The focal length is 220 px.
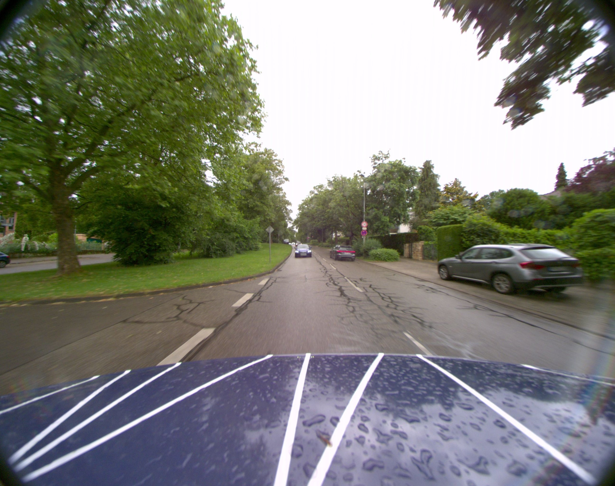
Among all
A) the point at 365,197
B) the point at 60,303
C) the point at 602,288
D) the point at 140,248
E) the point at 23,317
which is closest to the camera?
the point at 23,317

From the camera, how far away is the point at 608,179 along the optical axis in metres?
13.4

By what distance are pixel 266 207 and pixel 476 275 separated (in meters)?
31.0

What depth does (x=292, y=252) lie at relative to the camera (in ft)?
106

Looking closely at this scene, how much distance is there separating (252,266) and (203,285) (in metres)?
6.20

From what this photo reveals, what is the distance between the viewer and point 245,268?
1272 cm

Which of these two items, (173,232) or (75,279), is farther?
(173,232)

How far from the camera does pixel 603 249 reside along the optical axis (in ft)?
23.4

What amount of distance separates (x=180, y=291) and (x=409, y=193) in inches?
870

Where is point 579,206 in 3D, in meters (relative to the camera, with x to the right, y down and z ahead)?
(16.51, -2.40, 13.16)

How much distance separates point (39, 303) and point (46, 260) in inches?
983

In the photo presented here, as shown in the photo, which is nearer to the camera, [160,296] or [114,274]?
[160,296]

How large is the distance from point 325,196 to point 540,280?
29929mm

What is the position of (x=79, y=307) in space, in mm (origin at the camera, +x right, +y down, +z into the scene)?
(-6742, 1836, 6354)

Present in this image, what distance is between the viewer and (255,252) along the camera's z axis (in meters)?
29.8

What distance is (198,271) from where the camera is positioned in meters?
11.7

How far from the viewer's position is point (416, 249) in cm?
1922

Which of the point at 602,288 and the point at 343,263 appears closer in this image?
the point at 602,288

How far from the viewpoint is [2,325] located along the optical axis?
494 cm

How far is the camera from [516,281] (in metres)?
6.29

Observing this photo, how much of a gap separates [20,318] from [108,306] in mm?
1653

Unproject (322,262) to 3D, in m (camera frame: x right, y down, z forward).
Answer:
(1.16, 1.41, 17.70)

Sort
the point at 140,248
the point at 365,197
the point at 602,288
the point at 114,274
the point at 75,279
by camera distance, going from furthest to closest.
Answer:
the point at 365,197
the point at 140,248
the point at 114,274
the point at 75,279
the point at 602,288
